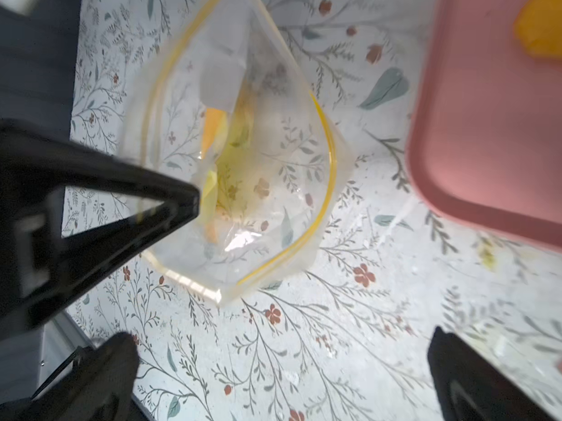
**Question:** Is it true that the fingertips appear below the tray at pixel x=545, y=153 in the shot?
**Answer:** Yes.

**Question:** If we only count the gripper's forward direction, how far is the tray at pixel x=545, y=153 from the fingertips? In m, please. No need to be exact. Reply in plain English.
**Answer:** Moving straight along its axis, the tool tip reaches the level of the tray at pixel x=545, y=153 after 0.07 m.

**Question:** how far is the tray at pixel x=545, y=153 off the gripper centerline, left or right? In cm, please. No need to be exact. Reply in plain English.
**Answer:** Measured left/right from the fingertips, the tray at pixel x=545, y=153 sits 12 cm right.

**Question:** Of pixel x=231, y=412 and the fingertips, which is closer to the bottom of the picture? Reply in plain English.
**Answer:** Pixel x=231, y=412 is nearer the bottom of the picture than the fingertips.

